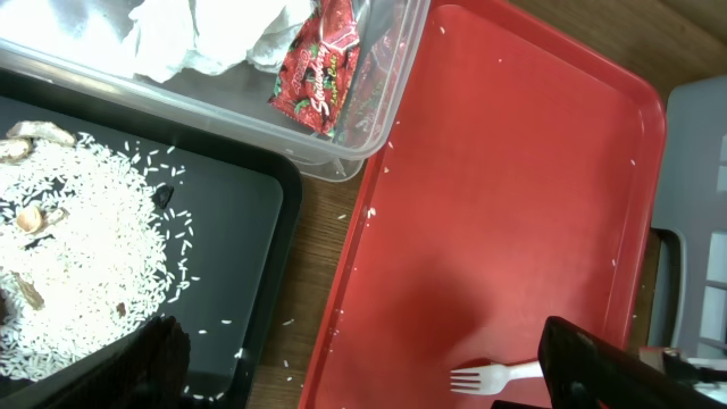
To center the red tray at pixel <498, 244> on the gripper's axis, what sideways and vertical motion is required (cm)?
To line the gripper up with the red tray at pixel <498, 244> in its own frame, it should move 12.0 cm to the right and 10.5 cm down.
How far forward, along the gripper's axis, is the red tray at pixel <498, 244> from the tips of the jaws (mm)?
The red tray at pixel <498, 244> is 211 mm ahead.
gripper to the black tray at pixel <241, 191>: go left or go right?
Hmm, left.
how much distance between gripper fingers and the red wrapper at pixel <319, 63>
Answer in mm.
About 228 mm from the red wrapper at pixel <319, 63>.
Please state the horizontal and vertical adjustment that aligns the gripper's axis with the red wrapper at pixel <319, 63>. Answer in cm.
In the gripper's own frame, pointing the fingers straight at the red wrapper at pixel <319, 63> calls for a shift of 3.3 cm to the left and 4.7 cm up.
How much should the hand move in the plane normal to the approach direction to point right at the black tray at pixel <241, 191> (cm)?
The in-plane displacement from the gripper axis to the black tray at pixel <241, 191> amounts to 8.9 cm to the left and 3.6 cm down.
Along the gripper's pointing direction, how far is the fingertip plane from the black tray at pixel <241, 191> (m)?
0.174 m ahead.
